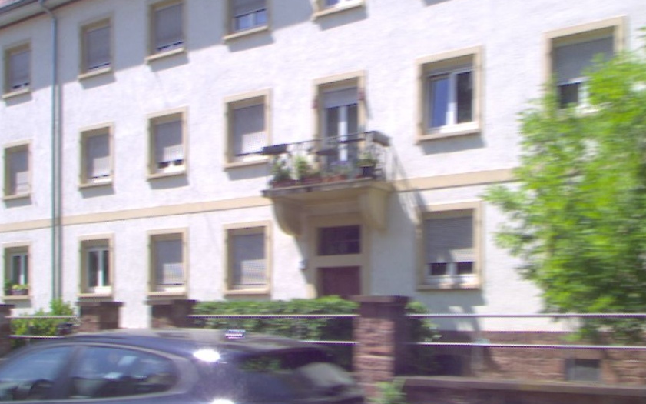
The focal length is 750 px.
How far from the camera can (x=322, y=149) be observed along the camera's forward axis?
57.3 feet

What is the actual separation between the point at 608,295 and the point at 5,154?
791 inches

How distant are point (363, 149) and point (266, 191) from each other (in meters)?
2.32

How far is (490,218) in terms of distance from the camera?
48.7ft

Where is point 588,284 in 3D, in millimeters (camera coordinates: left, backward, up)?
(-3546, -9915, -1043)

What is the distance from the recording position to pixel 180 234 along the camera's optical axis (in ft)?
64.6

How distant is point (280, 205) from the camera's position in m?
16.9

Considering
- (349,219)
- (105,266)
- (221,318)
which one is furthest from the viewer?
(105,266)

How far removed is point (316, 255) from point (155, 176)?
5.55 meters

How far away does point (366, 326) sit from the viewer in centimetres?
917

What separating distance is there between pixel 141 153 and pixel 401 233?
824cm

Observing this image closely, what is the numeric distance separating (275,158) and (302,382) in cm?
1278

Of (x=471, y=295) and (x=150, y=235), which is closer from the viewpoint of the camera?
(x=471, y=295)

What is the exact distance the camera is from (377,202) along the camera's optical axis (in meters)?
15.8

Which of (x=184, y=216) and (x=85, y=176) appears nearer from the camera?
(x=184, y=216)

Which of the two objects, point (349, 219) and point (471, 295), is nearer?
point (471, 295)

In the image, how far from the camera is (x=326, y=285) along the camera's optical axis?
1710 cm

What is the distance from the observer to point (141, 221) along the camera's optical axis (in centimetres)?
2042

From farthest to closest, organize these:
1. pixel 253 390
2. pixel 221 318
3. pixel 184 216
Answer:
1. pixel 184 216
2. pixel 221 318
3. pixel 253 390

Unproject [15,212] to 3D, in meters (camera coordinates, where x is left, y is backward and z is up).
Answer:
(9.40, -23.58, -0.36)

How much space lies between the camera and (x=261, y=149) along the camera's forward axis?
18579 millimetres

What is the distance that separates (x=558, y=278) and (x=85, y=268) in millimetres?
14784

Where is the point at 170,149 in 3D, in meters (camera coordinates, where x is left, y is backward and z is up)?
(3.99, -20.31, 1.28)
